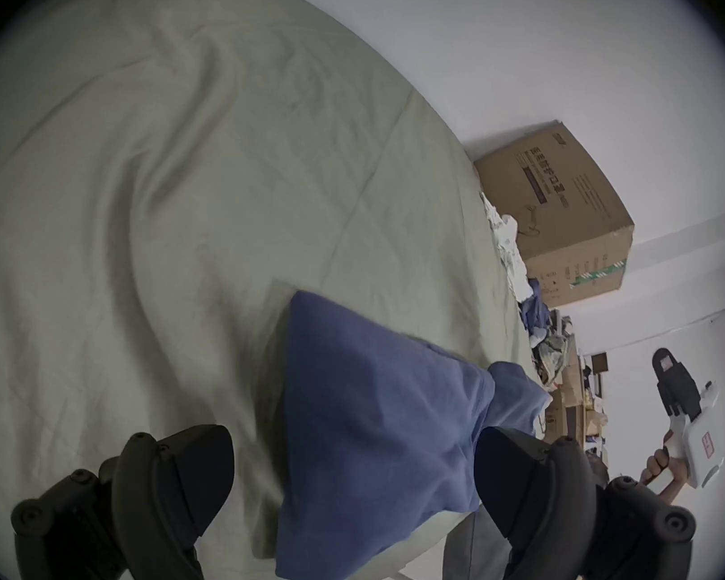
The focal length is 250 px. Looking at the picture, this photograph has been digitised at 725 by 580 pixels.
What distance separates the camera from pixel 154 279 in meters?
0.09

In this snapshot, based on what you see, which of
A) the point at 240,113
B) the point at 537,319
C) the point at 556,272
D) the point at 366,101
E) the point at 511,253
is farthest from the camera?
the point at 537,319

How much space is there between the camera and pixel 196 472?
53 mm

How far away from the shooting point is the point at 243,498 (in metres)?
0.08

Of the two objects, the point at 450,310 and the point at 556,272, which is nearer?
the point at 450,310

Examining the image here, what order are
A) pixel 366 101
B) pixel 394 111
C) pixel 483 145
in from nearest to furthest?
pixel 366 101 < pixel 394 111 < pixel 483 145

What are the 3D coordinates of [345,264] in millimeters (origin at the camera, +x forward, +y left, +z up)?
(186, 12, 19)

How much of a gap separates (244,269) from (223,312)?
27 millimetres

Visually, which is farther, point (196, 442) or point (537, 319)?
point (537, 319)

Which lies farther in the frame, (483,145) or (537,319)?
(483,145)

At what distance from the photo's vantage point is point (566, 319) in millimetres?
2289

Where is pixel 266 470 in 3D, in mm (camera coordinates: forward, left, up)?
(98, 47, -88)

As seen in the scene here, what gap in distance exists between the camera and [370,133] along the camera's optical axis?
29.4cm

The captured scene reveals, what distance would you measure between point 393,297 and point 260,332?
12.5 cm

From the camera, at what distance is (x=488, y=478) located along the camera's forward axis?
0.07 meters

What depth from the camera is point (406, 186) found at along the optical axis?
1.034 feet

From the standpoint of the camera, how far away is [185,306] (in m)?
0.10

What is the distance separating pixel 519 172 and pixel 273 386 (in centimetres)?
114.7

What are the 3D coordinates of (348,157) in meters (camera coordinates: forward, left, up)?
(0.236, 0.013, 0.133)

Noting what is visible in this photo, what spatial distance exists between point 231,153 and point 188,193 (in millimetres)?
48

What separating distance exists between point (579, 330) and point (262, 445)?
327.7 cm

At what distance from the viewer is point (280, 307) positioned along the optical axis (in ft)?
0.45

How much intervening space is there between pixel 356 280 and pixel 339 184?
8.9 cm
